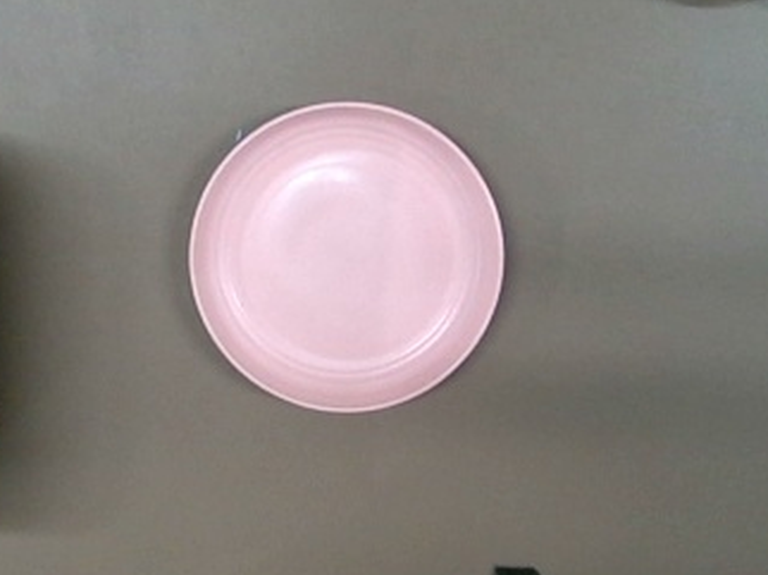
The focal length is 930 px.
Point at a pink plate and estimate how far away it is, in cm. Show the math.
Pixel: (347, 239)
Edges: (189, 257), (502, 257)
Apparent size = 502 - 189 = 313 px
Physical size ≈ 20.0 cm
Depth = focal length × physical size / apparent size = 930 × 20.0 / 313 = 59.4 cm
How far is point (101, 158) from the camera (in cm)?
61.0
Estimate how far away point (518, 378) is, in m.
0.615
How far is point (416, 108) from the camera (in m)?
0.592
